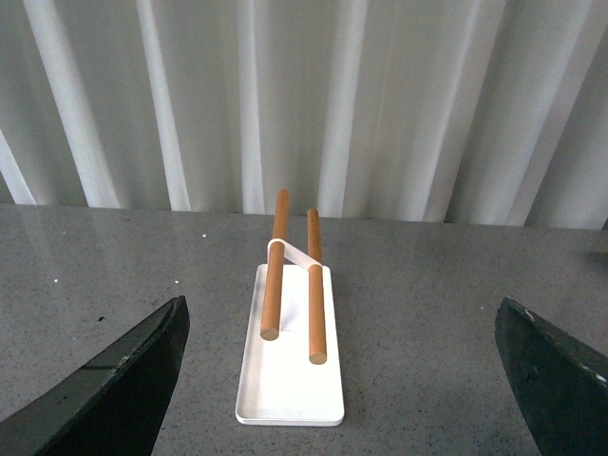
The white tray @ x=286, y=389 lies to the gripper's left.
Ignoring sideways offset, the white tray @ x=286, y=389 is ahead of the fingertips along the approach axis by 18 centimetres.
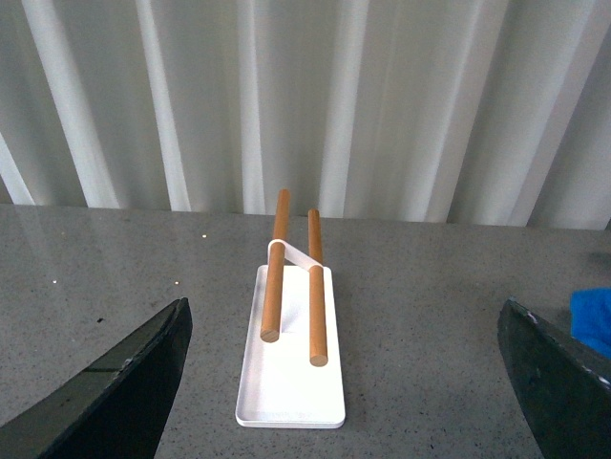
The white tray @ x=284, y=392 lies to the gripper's left.
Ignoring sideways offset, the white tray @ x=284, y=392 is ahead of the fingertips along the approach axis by 18 centimetres.
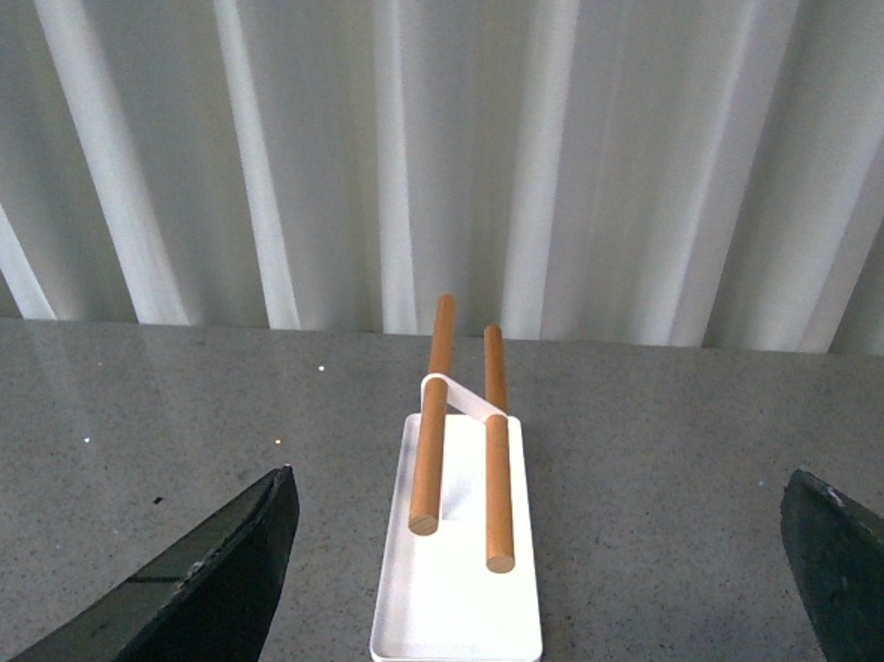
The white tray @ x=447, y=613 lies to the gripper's left.
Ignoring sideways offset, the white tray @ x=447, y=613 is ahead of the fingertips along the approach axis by 18 centimetres.
